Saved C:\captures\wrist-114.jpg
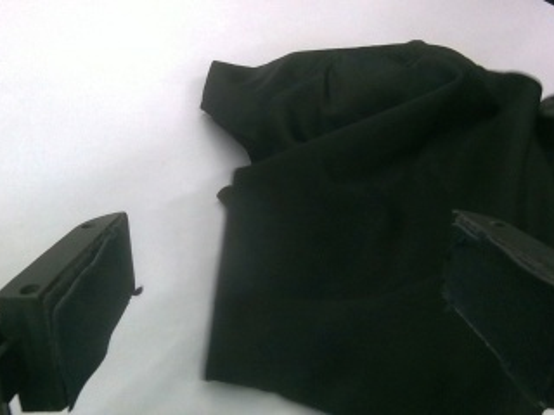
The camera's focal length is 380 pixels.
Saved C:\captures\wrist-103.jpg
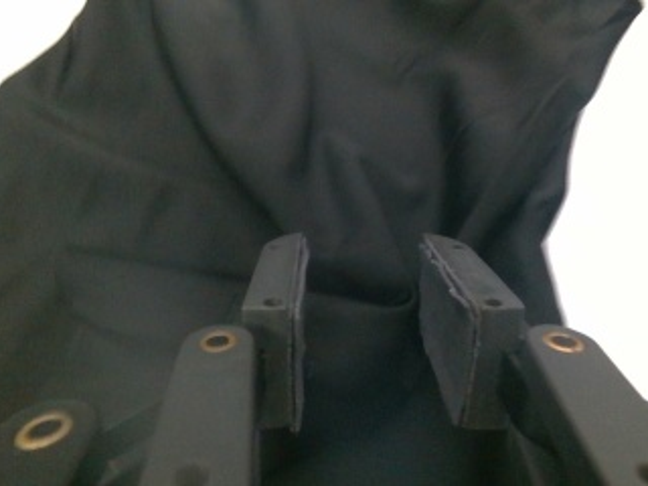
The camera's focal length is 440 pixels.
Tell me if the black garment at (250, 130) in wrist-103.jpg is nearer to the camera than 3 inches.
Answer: no
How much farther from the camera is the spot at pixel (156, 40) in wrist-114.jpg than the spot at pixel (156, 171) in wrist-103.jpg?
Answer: 3.5 inches
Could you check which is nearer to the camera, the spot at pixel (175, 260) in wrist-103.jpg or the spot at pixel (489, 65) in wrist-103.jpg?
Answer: the spot at pixel (175, 260) in wrist-103.jpg
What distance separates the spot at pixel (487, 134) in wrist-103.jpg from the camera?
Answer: 6.6 inches
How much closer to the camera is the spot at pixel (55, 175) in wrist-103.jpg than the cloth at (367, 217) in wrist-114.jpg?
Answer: 1.4 inches
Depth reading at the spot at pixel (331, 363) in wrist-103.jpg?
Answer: 5.0 inches
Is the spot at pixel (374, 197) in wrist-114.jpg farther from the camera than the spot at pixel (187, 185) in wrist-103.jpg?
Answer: yes
